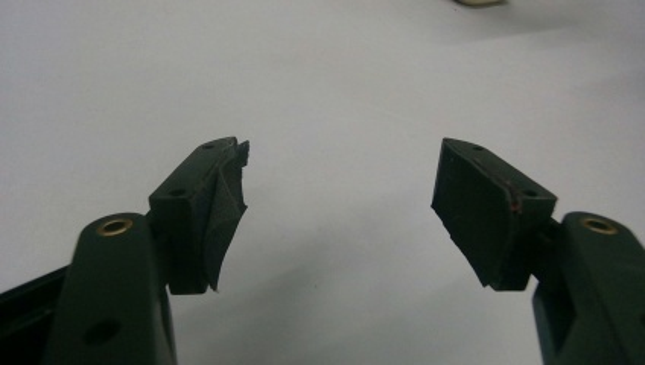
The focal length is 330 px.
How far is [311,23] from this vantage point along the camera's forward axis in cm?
25.0

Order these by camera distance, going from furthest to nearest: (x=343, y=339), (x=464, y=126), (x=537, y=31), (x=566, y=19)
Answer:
(x=566, y=19), (x=537, y=31), (x=464, y=126), (x=343, y=339)

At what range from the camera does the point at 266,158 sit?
0.162m

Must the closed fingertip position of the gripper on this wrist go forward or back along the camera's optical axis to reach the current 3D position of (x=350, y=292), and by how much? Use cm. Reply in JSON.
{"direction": "forward", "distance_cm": 2.0}

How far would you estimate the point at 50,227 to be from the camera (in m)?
0.124

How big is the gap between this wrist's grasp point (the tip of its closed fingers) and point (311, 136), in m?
0.072

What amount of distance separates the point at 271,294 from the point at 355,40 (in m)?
0.196

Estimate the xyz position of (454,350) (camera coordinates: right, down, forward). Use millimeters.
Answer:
(48, 62, 120)

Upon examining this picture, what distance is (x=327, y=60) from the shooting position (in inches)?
8.78

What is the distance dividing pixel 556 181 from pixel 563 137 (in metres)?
0.046

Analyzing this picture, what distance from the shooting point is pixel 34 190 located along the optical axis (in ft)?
0.434

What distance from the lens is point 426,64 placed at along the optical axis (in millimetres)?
239

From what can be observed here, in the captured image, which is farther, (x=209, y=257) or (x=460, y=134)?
(x=460, y=134)

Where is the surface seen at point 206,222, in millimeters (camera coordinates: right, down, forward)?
(-29, 10, 81)

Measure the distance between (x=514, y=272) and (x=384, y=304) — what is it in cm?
5.8

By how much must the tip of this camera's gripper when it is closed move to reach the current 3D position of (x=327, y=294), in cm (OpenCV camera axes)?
(-0.3, 4.7, 1.8)

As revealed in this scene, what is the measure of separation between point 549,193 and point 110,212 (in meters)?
0.149

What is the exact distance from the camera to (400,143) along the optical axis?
183 mm

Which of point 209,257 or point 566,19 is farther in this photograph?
point 566,19

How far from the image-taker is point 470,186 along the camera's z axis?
0.090 meters

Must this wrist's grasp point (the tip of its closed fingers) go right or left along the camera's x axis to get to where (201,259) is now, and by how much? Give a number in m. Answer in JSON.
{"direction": "left", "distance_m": 0.033}

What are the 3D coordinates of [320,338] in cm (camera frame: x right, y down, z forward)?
(-0.1, 5.5, 11.6)

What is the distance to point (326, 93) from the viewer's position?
0.658 feet

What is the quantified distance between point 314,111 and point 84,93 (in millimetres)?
120

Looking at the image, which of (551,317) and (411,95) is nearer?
(551,317)

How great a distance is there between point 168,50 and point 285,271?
15.8cm

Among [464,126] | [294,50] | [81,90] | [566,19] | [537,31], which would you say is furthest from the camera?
[566,19]
